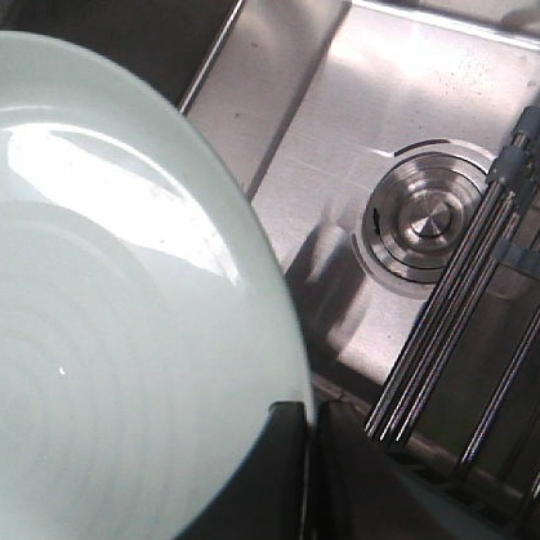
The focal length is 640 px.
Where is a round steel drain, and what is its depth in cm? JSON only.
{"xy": [422, 205], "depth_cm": 53.4}
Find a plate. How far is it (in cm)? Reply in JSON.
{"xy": [101, 335], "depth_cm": 16.0}
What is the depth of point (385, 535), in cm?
7.5
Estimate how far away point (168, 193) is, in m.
0.16
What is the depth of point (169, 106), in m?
0.14
